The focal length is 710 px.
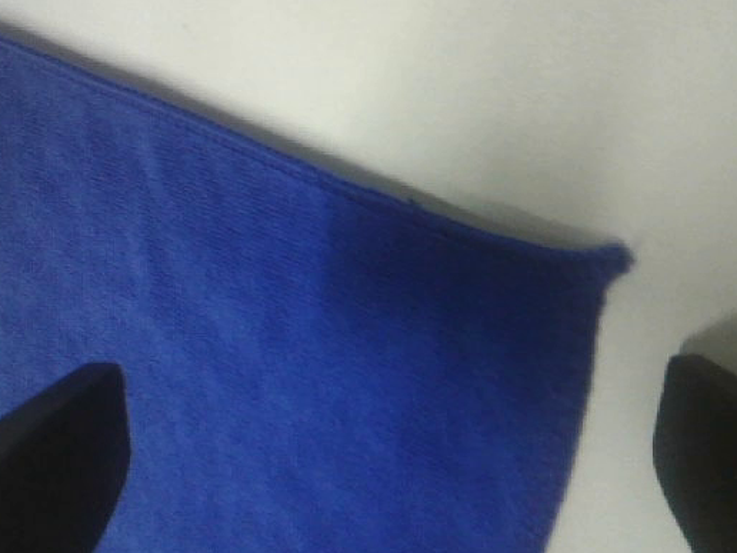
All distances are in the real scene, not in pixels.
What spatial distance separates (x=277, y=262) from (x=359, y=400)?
37 millimetres

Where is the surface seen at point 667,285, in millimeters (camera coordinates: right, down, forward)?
(52, 1, 123)

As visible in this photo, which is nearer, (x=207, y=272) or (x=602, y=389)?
(x=602, y=389)

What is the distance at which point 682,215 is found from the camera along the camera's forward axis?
11.8 centimetres

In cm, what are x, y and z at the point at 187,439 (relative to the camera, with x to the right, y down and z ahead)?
(-4.9, 4.4, 20.2)

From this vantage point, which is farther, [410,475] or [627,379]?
[410,475]

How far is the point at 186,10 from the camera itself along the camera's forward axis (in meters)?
0.159

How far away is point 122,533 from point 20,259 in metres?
0.090

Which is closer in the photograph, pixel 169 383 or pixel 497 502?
pixel 497 502

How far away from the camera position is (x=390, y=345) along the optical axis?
0.156 metres

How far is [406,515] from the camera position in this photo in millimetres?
168

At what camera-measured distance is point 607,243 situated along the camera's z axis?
126mm

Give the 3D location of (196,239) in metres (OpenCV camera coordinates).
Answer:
(-0.042, -0.009, 0.177)

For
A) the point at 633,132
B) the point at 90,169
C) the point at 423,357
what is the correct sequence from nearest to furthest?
the point at 633,132, the point at 423,357, the point at 90,169

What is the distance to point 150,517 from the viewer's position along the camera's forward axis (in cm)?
22.2

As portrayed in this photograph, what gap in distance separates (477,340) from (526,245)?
0.023 m

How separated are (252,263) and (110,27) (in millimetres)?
67

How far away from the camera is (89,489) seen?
110 millimetres

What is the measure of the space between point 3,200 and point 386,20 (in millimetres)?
138

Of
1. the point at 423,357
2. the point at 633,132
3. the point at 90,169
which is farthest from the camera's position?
the point at 90,169

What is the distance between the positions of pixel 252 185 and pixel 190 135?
0.020 m

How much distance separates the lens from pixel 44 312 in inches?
8.64

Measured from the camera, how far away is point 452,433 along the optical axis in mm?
154
